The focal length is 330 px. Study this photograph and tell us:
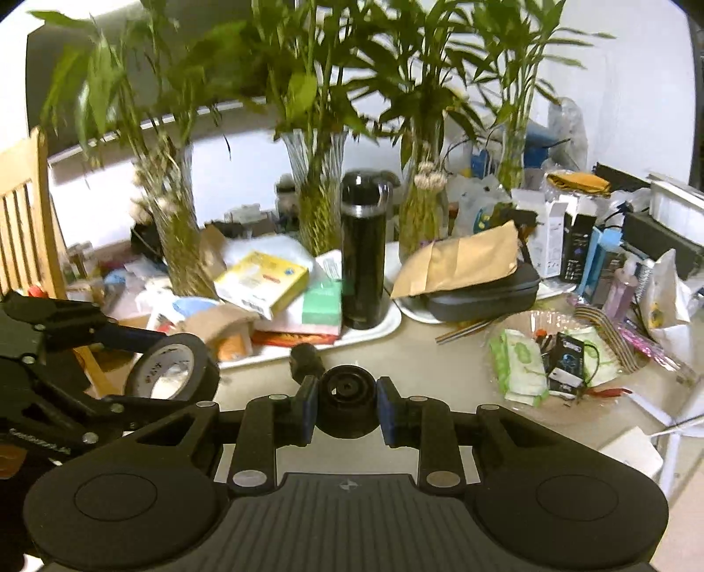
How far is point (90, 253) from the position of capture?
0.808m

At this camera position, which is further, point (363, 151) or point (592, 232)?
point (363, 151)

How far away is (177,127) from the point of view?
0.411 meters

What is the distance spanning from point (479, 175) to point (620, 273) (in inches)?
29.34

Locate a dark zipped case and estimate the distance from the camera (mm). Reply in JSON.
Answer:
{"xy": [484, 295], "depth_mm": 473}

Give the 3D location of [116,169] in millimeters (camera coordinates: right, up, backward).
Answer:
(-768, 451, -821)

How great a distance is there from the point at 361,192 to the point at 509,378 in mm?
299

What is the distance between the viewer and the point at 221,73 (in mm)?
379

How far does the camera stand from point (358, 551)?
1.52 inches

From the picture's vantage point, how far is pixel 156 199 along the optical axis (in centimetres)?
47.0

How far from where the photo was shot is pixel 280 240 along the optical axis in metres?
0.587

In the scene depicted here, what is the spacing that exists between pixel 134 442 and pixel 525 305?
55.5 cm

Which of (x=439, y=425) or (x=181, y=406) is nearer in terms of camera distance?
(x=439, y=425)

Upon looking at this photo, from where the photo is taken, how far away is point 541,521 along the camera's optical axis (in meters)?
0.039

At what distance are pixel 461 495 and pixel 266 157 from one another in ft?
3.571

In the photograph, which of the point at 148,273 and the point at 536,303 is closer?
the point at 536,303

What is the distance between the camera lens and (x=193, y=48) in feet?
0.989

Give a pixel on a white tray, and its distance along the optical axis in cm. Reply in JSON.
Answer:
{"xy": [379, 330], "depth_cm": 51.4}

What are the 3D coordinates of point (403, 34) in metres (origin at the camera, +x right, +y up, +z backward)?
(0.095, 0.472, -0.425)
